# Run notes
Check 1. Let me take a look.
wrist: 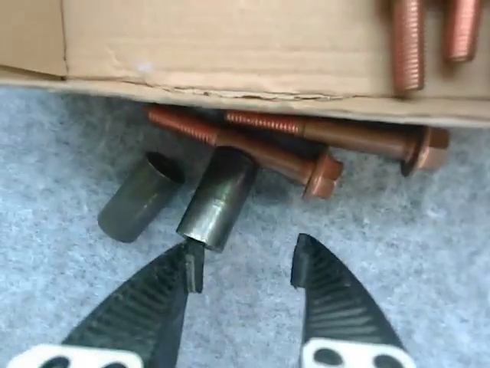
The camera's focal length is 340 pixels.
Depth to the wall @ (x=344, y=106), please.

118 millimetres

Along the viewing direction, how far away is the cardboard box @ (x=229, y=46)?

128 millimetres

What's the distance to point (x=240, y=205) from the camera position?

134 millimetres

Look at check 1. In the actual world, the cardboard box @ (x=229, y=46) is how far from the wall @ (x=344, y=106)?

48 millimetres

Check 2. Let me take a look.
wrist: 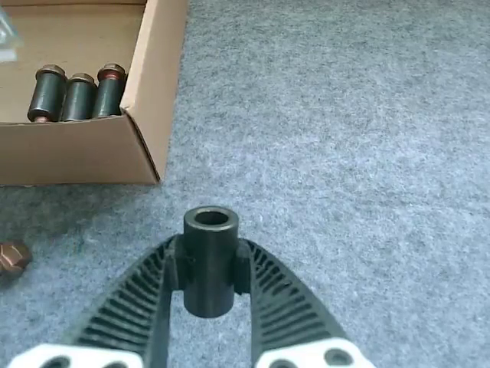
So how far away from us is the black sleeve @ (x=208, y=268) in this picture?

115 millimetres

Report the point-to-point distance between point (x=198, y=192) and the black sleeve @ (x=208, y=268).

95 millimetres

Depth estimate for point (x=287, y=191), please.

204 millimetres

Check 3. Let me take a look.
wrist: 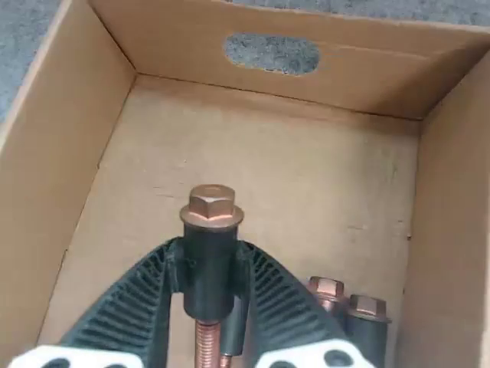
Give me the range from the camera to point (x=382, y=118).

206 millimetres

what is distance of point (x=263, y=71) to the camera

203 millimetres

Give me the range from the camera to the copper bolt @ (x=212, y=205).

111 millimetres

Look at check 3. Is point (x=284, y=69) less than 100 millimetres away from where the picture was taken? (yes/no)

no

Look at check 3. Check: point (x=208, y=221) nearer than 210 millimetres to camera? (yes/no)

yes

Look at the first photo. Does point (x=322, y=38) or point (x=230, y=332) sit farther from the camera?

point (x=230, y=332)

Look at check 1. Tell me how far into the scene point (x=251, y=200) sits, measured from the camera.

138 millimetres

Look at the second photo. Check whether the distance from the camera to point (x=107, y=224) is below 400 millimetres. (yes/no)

yes

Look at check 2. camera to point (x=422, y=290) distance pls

173 millimetres

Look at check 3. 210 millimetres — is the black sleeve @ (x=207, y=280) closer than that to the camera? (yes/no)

yes

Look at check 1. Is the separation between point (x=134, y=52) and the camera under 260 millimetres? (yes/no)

yes

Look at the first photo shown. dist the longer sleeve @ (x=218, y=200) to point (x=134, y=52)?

67 millimetres

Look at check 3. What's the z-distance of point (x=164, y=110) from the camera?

228 millimetres

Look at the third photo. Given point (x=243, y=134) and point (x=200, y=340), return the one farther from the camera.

point (x=243, y=134)

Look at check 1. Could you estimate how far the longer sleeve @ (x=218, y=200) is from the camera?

130 millimetres

